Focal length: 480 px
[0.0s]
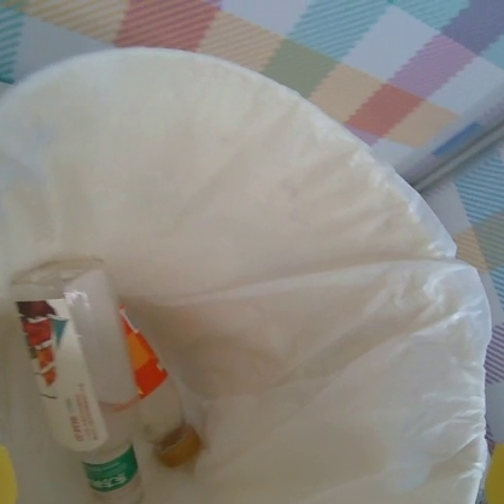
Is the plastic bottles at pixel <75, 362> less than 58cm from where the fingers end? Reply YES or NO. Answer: YES.
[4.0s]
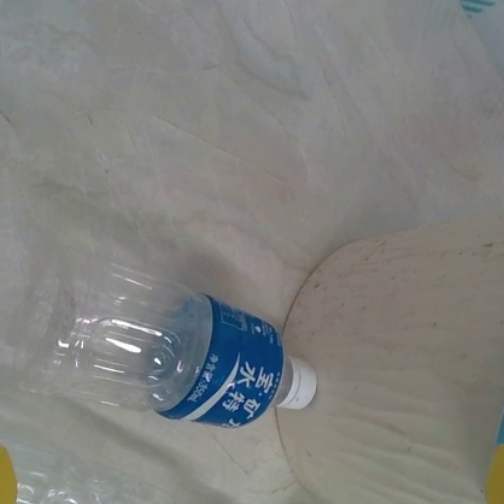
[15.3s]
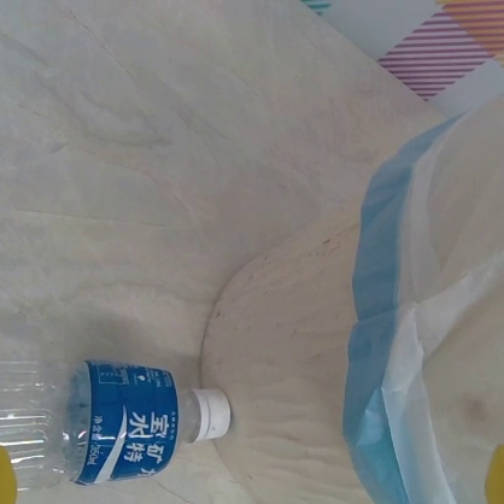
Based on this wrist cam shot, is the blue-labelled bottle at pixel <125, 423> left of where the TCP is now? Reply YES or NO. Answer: YES.
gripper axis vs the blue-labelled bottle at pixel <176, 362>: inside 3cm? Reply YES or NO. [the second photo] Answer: NO.
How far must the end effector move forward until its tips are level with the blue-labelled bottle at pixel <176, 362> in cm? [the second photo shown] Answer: 11.5cm.
